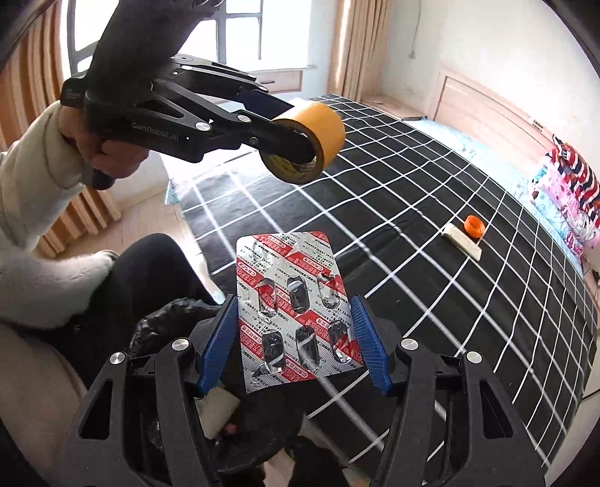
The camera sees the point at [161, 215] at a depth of 1.261 m.
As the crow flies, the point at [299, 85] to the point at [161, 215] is 1.355 m.
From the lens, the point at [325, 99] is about 0.534 m away.
